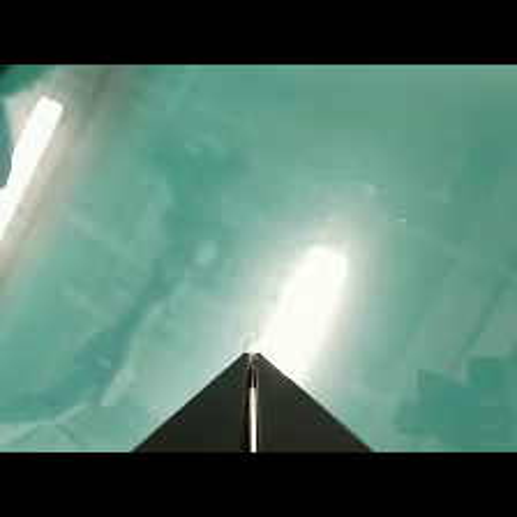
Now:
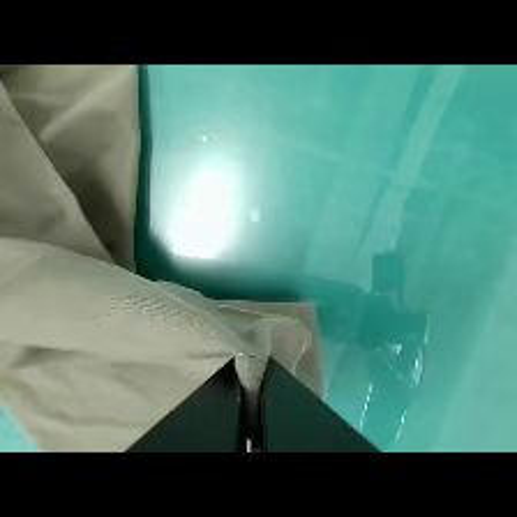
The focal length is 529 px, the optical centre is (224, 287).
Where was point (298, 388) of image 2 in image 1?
on the gripper
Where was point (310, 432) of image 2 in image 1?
on the gripper
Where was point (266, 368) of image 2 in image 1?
on the gripper
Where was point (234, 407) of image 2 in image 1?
on the gripper
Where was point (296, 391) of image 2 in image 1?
on the gripper
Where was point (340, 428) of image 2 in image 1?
on the gripper
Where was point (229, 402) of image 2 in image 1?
on the gripper
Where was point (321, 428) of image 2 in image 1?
on the gripper
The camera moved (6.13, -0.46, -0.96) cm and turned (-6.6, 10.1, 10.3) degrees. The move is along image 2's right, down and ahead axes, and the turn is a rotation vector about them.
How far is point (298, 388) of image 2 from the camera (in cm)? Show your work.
Same point in image 1: it moves with the camera, so can't triangulate
Depth by eye ≈ 13.7 cm
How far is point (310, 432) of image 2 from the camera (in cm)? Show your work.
Same point in image 1: it moves with the camera, so can't triangulate
Depth by eye ≈ 11.3 cm
